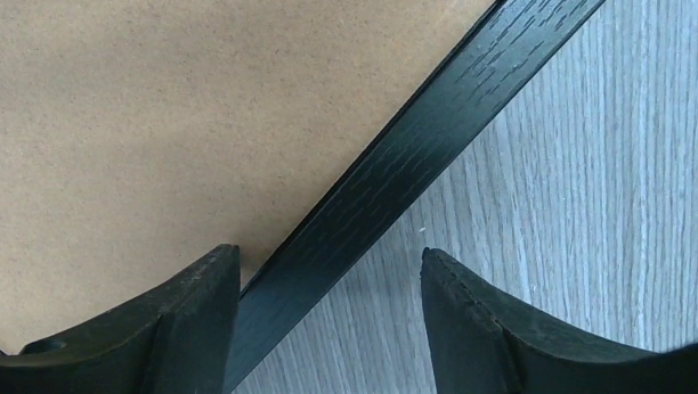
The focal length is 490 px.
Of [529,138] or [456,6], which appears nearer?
[456,6]

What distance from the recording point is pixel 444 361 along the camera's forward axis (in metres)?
0.12

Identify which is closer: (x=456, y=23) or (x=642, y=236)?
(x=456, y=23)

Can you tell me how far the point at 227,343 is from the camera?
0.13m

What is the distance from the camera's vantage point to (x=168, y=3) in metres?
0.13

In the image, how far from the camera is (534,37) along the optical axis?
0.12m

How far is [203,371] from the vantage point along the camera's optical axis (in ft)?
0.35

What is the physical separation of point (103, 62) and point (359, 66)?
72 mm

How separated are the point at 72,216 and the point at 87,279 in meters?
0.02

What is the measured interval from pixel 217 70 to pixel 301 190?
41mm

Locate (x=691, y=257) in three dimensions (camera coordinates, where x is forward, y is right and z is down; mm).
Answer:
(158, 109, 19)

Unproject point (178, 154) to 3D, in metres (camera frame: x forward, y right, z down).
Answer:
(0.142, -0.050, -0.012)

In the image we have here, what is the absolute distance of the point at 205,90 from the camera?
136 millimetres

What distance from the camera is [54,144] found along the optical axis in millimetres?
146

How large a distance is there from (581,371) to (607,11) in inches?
4.72

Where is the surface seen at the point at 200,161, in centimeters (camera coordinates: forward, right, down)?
(14.2, -4.3, -1.0)

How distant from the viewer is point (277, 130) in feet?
0.45

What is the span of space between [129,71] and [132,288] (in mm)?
70

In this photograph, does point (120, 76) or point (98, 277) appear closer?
point (120, 76)

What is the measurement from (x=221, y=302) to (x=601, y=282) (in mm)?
122

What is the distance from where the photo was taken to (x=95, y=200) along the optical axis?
150mm
